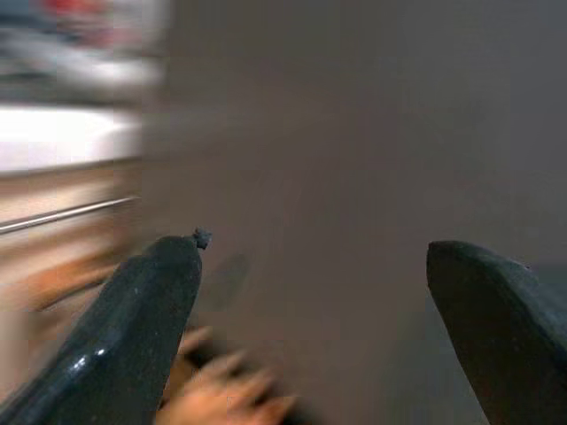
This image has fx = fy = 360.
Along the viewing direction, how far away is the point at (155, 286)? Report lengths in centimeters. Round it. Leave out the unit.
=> 7
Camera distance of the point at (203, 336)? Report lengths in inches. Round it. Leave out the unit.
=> 14
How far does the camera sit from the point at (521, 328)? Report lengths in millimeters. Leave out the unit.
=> 63
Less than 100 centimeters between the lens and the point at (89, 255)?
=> Yes.
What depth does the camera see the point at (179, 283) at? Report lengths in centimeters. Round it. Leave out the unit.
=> 8
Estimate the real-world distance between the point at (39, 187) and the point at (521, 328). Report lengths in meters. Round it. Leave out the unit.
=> 0.39
